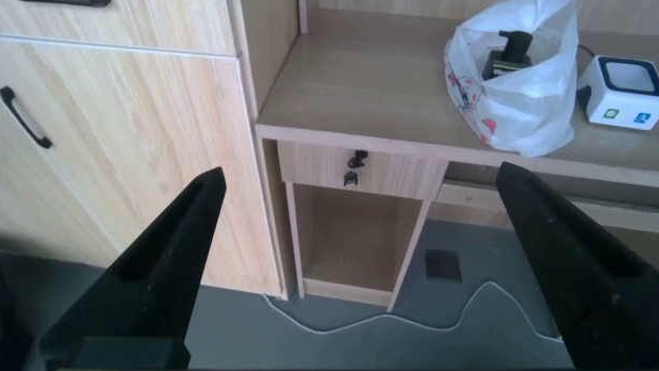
> If I'm looking through this camera, how far away is pixel (x=520, y=258)?
Options: 1149 mm | 525 mm
1149 mm
> Pixel (x=350, y=340) farther than pixel (x=379, y=46) by?
Options: 123 mm | 264 mm
264 mm
> How far is pixel (x=357, y=22) from me, looking through this camera?
Options: 1353 mm | 439 mm | 771 mm
771 mm
